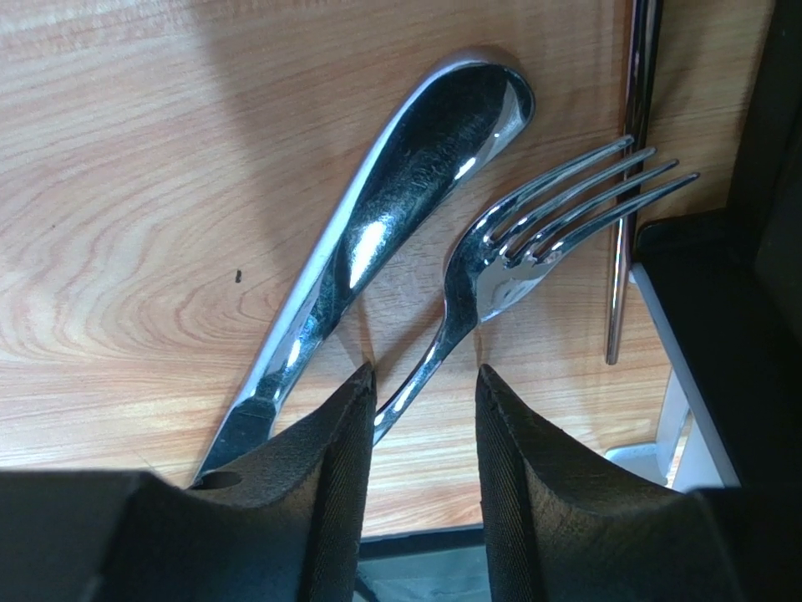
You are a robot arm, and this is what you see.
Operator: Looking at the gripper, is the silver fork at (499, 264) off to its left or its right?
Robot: right
